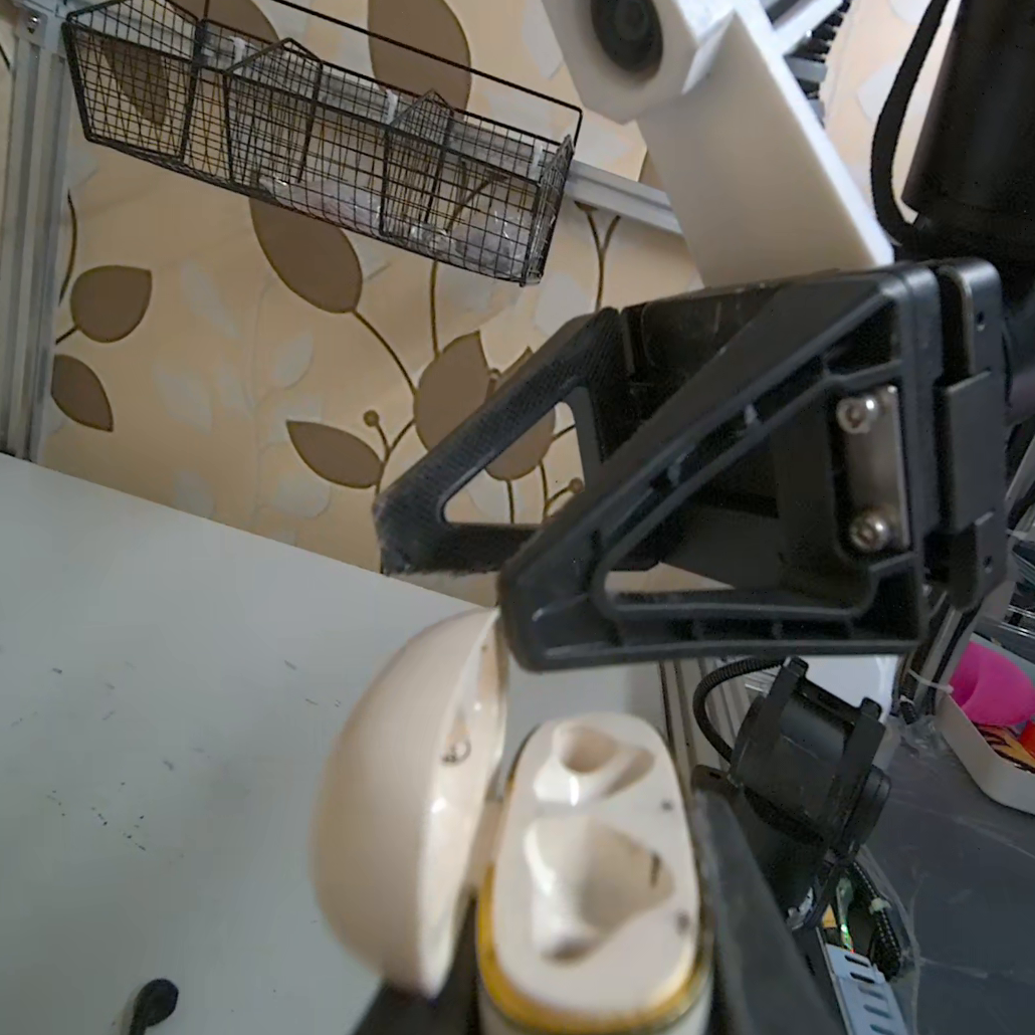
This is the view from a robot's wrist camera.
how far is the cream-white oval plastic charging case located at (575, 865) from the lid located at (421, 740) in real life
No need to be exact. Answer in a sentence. Going straight from the lid located at (421, 740) to the cream-white oval plastic charging case located at (575, 865) covers 2 cm.
